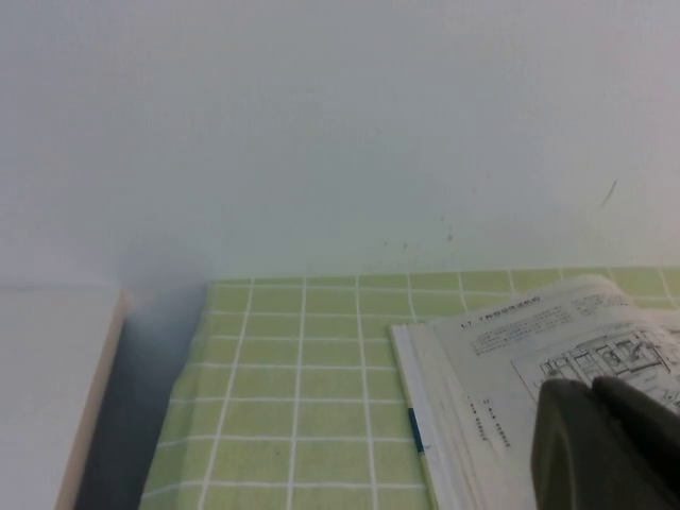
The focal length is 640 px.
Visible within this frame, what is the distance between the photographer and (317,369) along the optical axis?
47.0 centimetres

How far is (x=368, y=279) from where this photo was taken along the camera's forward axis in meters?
0.599

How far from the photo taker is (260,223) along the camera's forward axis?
56.9 centimetres

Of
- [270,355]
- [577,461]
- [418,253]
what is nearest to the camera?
[577,461]

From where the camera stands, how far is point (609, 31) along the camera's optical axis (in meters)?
0.512

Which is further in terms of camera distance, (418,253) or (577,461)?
(418,253)

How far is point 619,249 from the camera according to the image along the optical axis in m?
0.617

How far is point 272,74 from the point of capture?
501 mm

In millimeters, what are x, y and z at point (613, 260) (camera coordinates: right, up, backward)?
(267, 3, -622)

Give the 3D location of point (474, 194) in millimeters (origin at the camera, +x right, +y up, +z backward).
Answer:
(124, 62, -575)

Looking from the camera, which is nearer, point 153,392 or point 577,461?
point 577,461

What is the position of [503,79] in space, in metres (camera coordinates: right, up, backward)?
(0.135, 0.150, -0.523)

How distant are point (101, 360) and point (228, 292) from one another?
0.127 meters

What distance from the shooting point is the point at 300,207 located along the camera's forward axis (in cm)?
56.4

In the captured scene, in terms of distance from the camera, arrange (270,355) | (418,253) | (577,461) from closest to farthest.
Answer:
1. (577,461)
2. (270,355)
3. (418,253)

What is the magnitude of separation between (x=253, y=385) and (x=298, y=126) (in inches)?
8.39

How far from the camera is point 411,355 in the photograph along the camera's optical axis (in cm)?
48.1

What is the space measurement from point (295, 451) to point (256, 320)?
0.160 metres

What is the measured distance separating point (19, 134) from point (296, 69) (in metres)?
0.223

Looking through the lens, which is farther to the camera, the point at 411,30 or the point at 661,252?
the point at 661,252

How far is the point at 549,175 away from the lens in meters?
0.572

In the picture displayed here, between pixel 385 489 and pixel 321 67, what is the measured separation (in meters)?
0.316

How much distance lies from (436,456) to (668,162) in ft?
1.203
